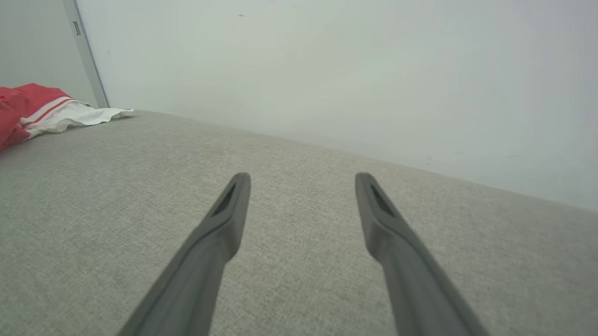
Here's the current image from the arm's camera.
[request] How far away does pixel (296, 59) sit from the point where this was shot in centimetres? Round it. Say it as you would aloud.
[reply] forty-nine centimetres
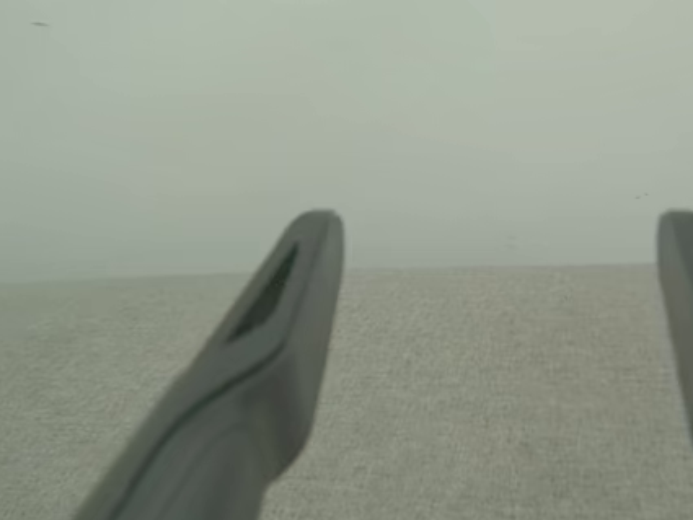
[request] How far away does pixel (113, 49) sit from the point where this was shot in centimetres? Round it. Say it as you would aloud.
[reply] seventy centimetres
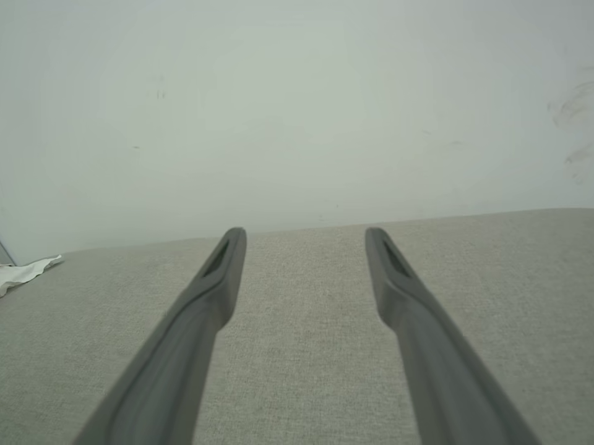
[request] How far away does pixel (564, 342) sit from the point where this was shot in centimetres? Round it. Say it as you would aloud.
[reply] twenty-three centimetres
